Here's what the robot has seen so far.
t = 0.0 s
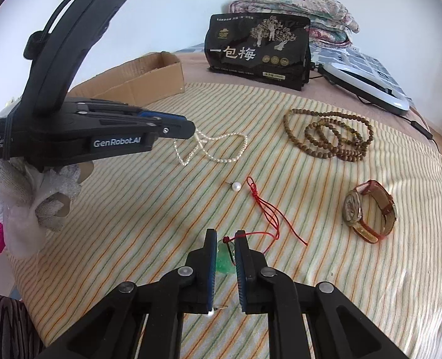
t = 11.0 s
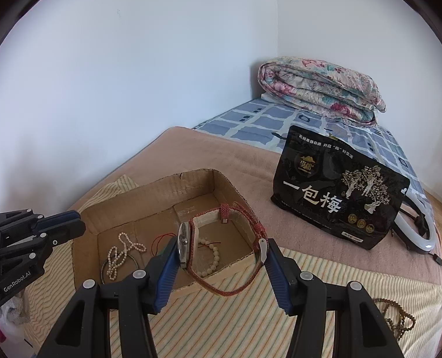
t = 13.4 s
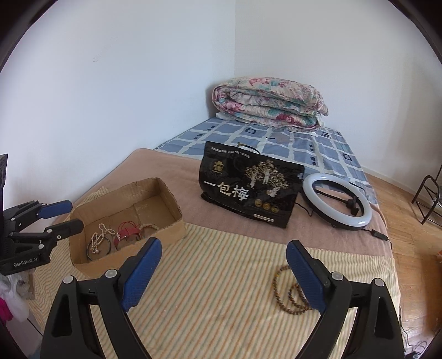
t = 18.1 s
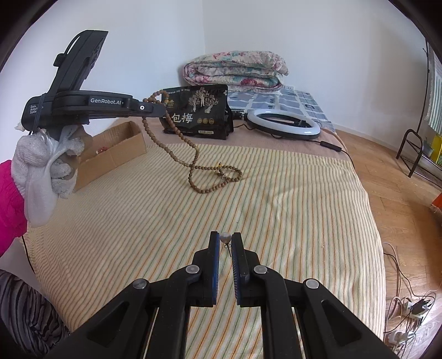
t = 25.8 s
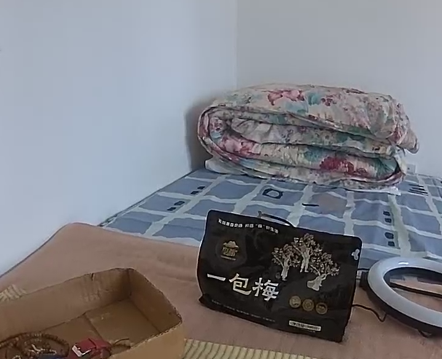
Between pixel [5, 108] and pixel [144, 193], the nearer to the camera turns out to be pixel [5, 108].
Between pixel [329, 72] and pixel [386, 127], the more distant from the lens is pixel [329, 72].
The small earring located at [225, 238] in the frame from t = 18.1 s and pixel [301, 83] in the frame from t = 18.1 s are 167.8 cm apart.
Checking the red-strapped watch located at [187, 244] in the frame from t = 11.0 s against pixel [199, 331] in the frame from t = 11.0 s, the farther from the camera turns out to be pixel [199, 331] in the frame from t = 11.0 s.
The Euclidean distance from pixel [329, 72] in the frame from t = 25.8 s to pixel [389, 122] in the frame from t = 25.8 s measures 59.7 cm.
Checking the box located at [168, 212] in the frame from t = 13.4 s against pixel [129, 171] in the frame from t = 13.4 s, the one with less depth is the box located at [168, 212] in the frame from t = 13.4 s.
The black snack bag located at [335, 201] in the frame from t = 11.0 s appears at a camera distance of 25.3 cm.
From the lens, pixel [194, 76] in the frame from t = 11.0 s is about 57.7 cm away.
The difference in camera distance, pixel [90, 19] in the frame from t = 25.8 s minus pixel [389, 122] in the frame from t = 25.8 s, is -29.0 cm.
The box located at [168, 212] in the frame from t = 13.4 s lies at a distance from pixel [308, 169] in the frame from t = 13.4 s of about 53.7 cm.
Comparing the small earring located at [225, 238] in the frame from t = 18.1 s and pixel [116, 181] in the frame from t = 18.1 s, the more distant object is pixel [116, 181] in the frame from t = 18.1 s.
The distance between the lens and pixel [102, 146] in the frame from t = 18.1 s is 45.9 cm.
